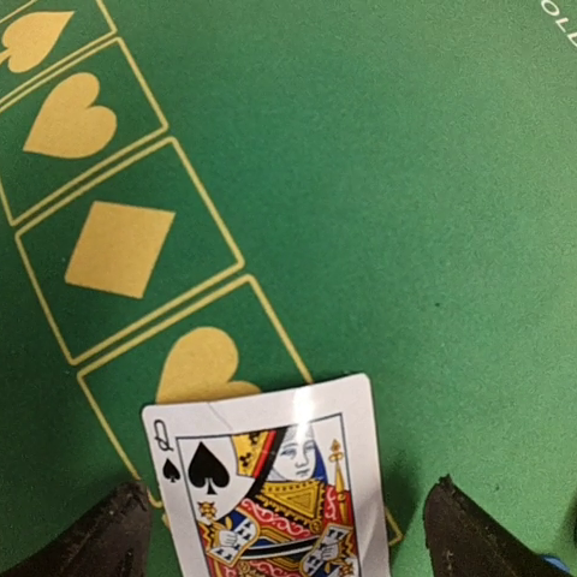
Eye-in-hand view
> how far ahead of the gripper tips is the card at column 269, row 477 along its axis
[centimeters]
0.6 centimeters
